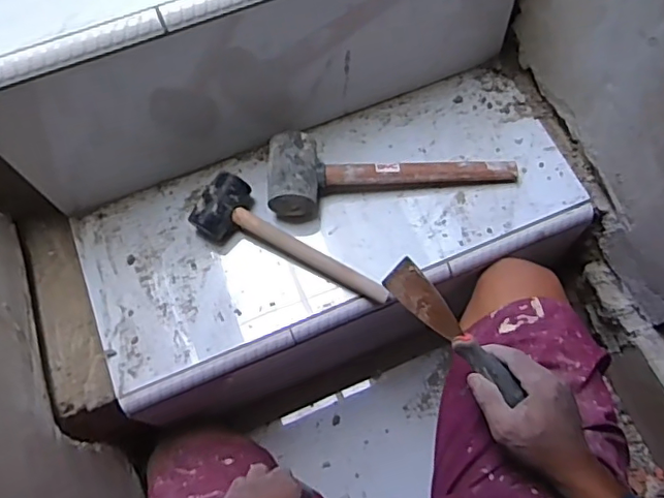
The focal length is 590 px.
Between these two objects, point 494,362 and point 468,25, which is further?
point 468,25

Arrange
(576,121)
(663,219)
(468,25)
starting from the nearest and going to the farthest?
(663,219)
(576,121)
(468,25)

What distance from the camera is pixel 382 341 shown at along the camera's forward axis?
2.882 feet

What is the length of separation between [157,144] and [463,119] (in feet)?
1.28

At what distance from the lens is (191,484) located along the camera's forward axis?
0.67 m

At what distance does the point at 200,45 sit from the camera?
800 mm

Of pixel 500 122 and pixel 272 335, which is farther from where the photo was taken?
pixel 500 122

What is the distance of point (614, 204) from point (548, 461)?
332mm

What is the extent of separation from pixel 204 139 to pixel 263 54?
0.469ft

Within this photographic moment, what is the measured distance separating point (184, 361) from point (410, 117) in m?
0.41

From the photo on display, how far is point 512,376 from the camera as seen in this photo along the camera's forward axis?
542 mm

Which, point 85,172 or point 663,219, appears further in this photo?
point 85,172

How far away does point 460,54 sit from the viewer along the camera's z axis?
77.9 cm

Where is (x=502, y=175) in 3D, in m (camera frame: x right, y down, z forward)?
(0.208, -0.090, 0.703)

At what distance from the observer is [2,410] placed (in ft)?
1.82

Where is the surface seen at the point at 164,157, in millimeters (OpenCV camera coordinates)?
(-209, -115, 751)

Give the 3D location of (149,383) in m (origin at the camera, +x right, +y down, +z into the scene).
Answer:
(-0.199, 0.147, 0.656)

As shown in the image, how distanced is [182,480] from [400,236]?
0.38 meters

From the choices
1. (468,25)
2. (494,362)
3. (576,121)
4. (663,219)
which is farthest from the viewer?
(468,25)

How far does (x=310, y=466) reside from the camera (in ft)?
2.74

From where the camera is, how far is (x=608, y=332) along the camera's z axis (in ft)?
2.58

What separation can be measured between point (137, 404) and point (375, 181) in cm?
36.5

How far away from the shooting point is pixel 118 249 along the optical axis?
0.72 m
